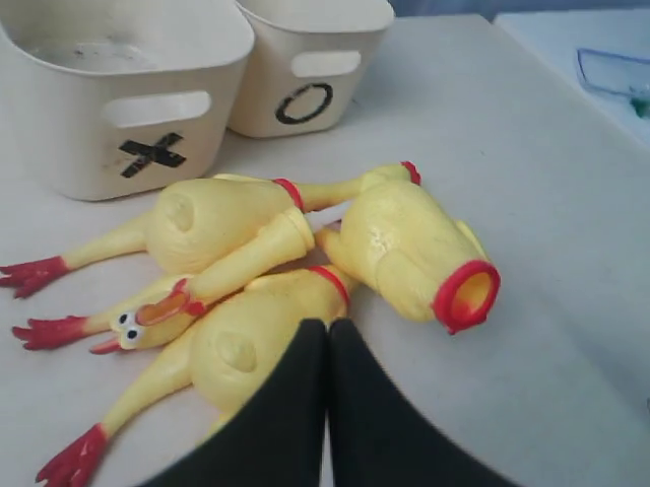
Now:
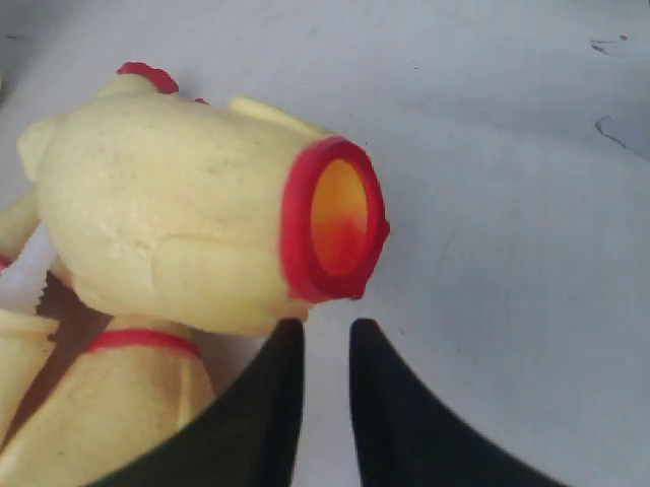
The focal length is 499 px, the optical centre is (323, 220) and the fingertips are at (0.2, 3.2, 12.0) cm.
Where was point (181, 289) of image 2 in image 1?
[388, 272]
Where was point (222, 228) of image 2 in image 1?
[423, 262]
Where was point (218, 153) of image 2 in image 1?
[444, 236]
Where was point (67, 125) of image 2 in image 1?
[389, 181]
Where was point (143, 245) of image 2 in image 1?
[385, 246]
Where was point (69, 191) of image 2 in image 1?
[373, 205]
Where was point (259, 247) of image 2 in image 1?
[434, 279]
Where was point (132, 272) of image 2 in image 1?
[372, 252]
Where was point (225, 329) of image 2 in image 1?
[390, 299]
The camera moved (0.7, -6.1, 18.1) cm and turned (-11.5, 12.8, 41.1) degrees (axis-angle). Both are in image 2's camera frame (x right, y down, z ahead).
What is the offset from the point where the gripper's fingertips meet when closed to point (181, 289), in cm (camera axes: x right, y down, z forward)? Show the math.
Same point in image 1: (388, 272)
Lens distortion: small
With the camera's turn undone = (388, 272) rotated by (11.5, -12.8, -41.1) degrees = (268, 163)
Disparity in y = 163 - 289 = -126 px
Pixels from centre = 163 - 220 = -57 px
Depth = (focal length · move down - pixels from centre · move ahead) / disparity = (499 · (-6.1) - (-57) · 18.1) / (-126) = (-3043.9 - (-1031.7)) / (-126) = -2012.2 / (-126) = 16.0 cm
Right of the camera = (x - centre x) · depth / focal length = (181 - 323) · 16.0 / 499 = -4.6 cm
Down from the camera = (y - centre y) · depth / focal length = (289 - 220) · 16.0 / 499 = 2.2 cm
Offset = (right, down, depth) - fingertips = (-4.6, 2.2, 16.0) - (0.2, 3.2, 12.0) = (-4.8, -1.0, 4.0) cm
If I closed now, would that point be between the fingertips? no
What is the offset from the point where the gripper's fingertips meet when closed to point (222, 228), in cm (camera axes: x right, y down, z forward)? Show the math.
Same point in image 1: (423, 262)
Lens distortion: small
With the camera's turn undone = (423, 262) rotated by (11.5, -12.8, -41.1) degrees = (288, 132)
Disparity in y = 132 - 228 = -96 px
Pixels from centre = 132 - 220 = -88 px
Depth = (focal length · move down - pixels from centre · move ahead) / disparity = (499 · (-6.1) - (-88) · 18.1) / (-96) = (-3043.9 - (-1592.8)) / (-96) = -1451.1 / (-96) = 15.1 cm
Right of the camera = (x - centre x) · depth / focal length = (222 - 323) · 15.1 / 499 = -3.1 cm
Down from the camera = (y - centre y) · depth / focal length = (228 - 220) · 15.1 / 499 = 0.2 cm
Offset = (right, down, depth) - fingertips = (-3.1, 0.2, 15.1) - (0.2, 3.2, 12.0) = (-3.3, -3.0, 3.1) cm
If I closed now, would that point be between the fingertips? no
